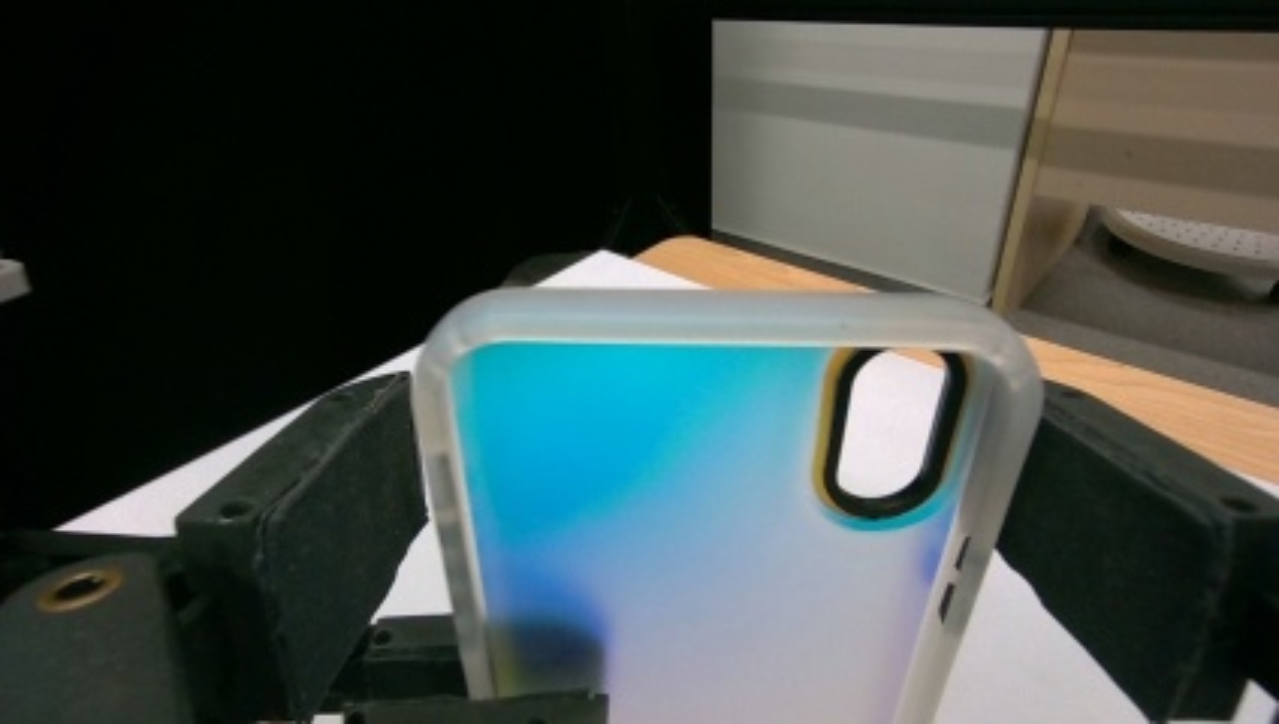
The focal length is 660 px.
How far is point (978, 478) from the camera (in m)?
0.081
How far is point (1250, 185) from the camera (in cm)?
104.9
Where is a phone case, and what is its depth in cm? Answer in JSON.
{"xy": [680, 580], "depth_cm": 9.0}
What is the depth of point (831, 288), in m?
0.519
